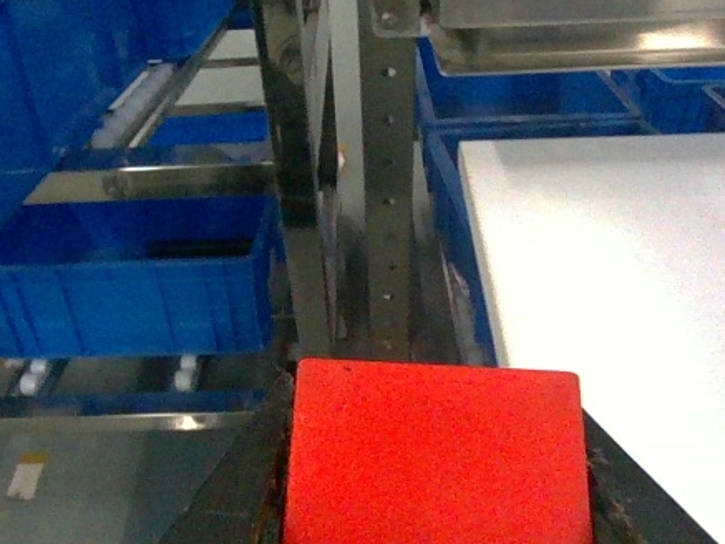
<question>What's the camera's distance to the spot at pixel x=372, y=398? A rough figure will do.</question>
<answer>8 centimetres</answer>
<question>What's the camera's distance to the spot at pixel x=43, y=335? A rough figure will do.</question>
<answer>98 centimetres</answer>
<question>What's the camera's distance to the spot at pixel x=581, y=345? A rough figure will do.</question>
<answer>39 centimetres</answer>
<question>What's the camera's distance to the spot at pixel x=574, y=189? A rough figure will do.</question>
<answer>49 centimetres</answer>
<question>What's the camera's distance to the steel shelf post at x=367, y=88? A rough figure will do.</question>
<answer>62 centimetres</answer>
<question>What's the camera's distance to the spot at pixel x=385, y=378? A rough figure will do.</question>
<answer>8 centimetres</answer>
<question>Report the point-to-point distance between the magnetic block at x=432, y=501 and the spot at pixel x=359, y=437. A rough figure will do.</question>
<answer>1 centimetre</answer>
